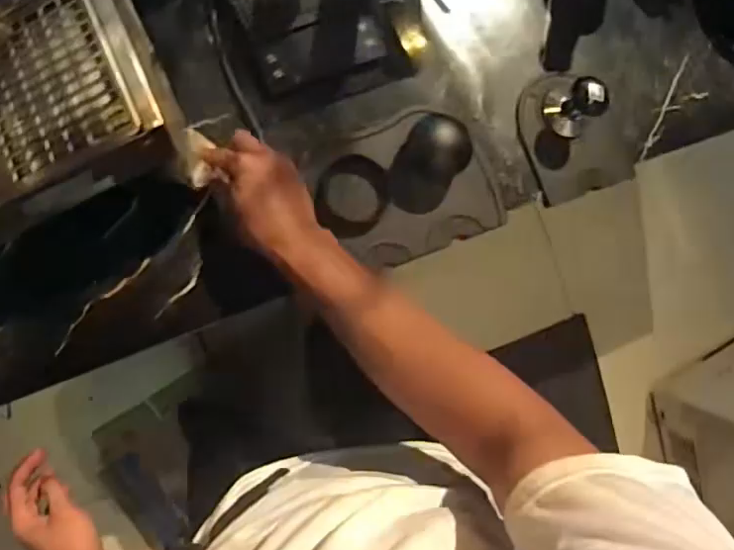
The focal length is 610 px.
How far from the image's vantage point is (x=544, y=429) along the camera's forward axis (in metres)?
0.406

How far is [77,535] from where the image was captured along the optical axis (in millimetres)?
452

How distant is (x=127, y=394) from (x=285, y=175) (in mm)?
1161

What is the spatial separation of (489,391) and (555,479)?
3.81 inches

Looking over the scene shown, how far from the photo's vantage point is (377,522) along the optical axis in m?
0.382

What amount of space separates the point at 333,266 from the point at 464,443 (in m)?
0.178

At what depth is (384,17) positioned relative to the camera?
622 mm

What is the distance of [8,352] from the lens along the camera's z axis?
583 millimetres

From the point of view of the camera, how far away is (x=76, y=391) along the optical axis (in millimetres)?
1481

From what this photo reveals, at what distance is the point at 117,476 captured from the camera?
1511 millimetres

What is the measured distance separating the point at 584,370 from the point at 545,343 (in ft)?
0.442

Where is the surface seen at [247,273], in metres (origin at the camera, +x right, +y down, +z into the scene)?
(-0.119, -0.002, 0.603)

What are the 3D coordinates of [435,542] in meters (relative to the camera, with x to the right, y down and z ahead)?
(0.051, 0.171, 0.371)

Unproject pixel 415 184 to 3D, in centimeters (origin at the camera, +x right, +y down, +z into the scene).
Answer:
(5.1, -9.1, 61.5)

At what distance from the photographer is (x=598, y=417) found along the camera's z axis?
1599mm

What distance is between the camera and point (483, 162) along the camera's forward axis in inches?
25.03
